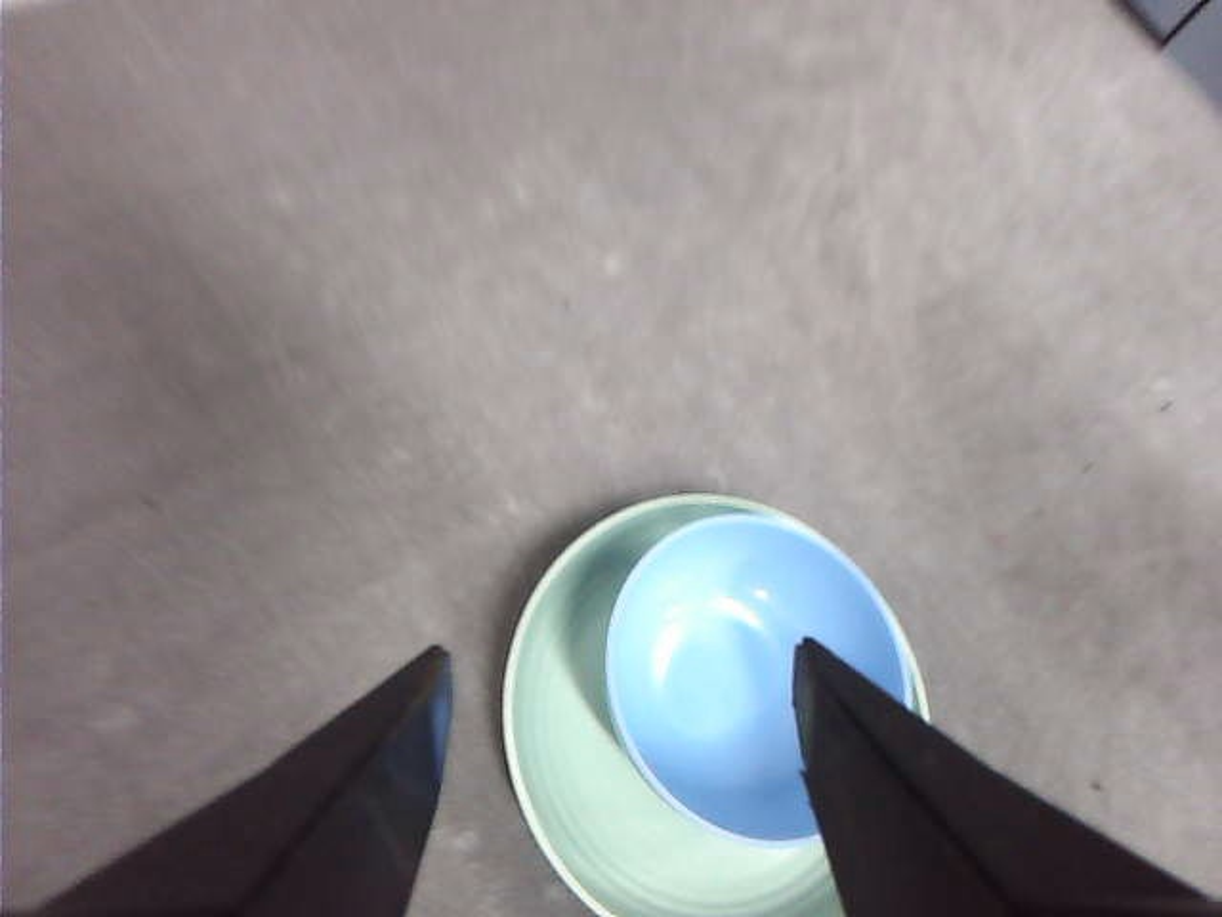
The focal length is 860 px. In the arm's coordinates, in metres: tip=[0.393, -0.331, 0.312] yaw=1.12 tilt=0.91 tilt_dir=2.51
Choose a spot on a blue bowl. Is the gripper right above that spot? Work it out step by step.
Blue bowl: at (715, 610)
Spot straight below the gripper: (478, 865)
Offset right in the picture ≈ 0.105 m
Offset up in the picture ≈ 0.113 m
Picture right, in the arm's axes = (cos(yaw), sin(yaw)) = (cos(1.12), sin(1.12)) = (0.436, 0.900)
Picture up, in the arm's axes = (-sin(yaw), cos(yaw)) = (-0.900, 0.436)
Move = offset right × picture right + offset up × picture up = 0.105 × (0.436, 0.900) + 0.113 × (-0.900, 0.436) = (-0.056, 0.144) m
Goal = tip + move = (0.393, -0.331) + (-0.056, 0.144) = (0.337, -0.187) m
Length of the move = √((-0.056)² + 0.144²) = 0.155 m
Lined up (within 0.02 m)? 0.155 ≥ 0.02, so no
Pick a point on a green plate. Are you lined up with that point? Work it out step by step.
Green plate: at (634, 858)
Spot straight below the gripper: (478, 865)
Offset right in the picture ≈ 0.066 m
Offset up in the picture ≈ 0.003 m
Picture right, in the arm's axes = (cos(yaw), sin(yaw)) = (cos(1.12), sin(1.12)) = (0.436, 0.900)
Picture up, in the arm's axes = (-sin(yaw), cos(yaw)) = (-0.900, 0.436)
Move = offset right × picture right + offset up × picture up = 0.066 × (0.436, 0.900) + 0.003 × (-0.900, 0.436) = (0.026, 0.061) m
Goal = tip + move = (0.393, -0.331) + (0.026, 0.061) = (0.419, -0.270) m
Length of the move = √(0.026² + 0.061²) = 0.066 m
Lined up (within 0.02 m)? 0.066 ≥ 0.02, so no
